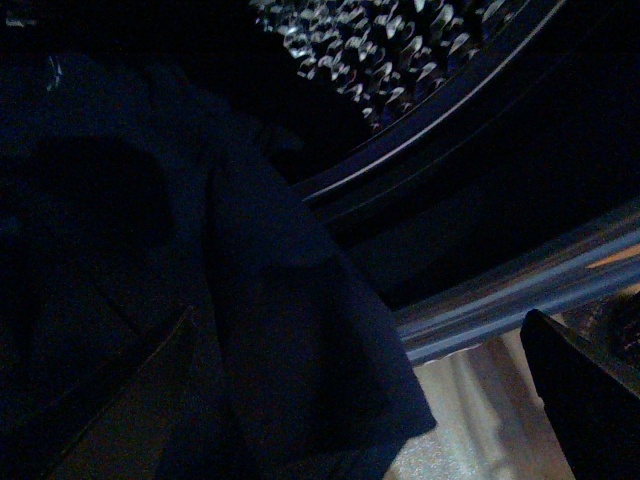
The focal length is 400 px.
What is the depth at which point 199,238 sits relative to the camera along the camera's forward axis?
0.213 meters

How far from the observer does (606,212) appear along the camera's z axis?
13.6cm

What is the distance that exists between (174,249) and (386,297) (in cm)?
11.0

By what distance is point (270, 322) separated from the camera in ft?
0.604

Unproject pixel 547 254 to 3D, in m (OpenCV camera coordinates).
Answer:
(0.088, 0.003, 0.154)

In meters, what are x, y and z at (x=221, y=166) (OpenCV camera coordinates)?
(-0.057, -0.046, 0.231)

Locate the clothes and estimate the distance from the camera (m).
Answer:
(270,330), 0.182 m

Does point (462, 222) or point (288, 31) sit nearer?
point (462, 222)

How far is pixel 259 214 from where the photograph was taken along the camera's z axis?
213mm

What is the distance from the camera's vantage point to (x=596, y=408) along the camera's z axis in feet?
0.249

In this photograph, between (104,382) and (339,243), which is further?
(339,243)

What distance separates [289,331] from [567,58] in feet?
0.562

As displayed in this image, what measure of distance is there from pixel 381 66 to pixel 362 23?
0.141ft

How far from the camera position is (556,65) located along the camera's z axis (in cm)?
17.7

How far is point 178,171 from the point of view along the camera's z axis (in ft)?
0.754

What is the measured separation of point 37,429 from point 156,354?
0.072ft

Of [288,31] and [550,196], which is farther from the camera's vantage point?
[288,31]

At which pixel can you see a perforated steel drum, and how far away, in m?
(399, 45), 0.357 m

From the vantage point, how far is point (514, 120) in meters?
0.190
